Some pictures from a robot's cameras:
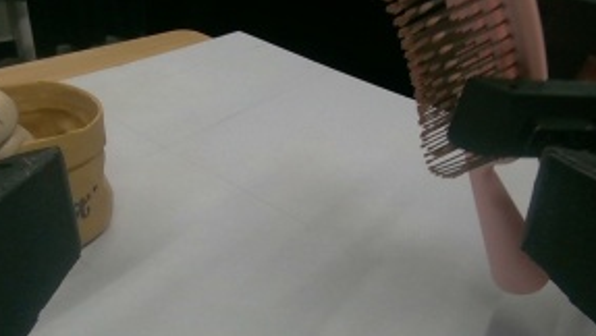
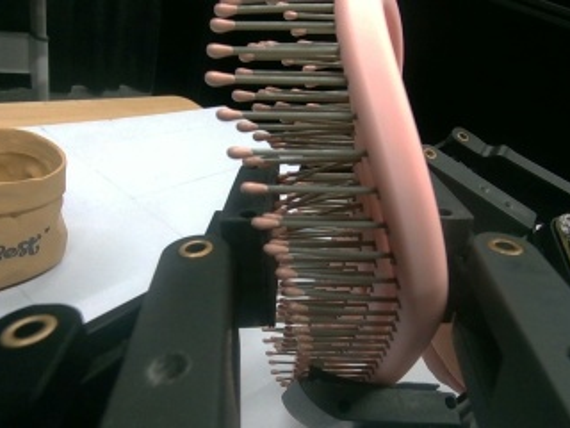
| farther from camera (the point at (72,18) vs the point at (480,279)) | the point at (72,18) |
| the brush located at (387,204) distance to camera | 7.3 cm |
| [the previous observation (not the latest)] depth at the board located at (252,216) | 30.7 cm |
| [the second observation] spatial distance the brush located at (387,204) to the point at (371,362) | 4.3 cm |
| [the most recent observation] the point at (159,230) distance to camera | 33.9 cm |
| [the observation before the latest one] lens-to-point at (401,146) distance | 43.0 cm |
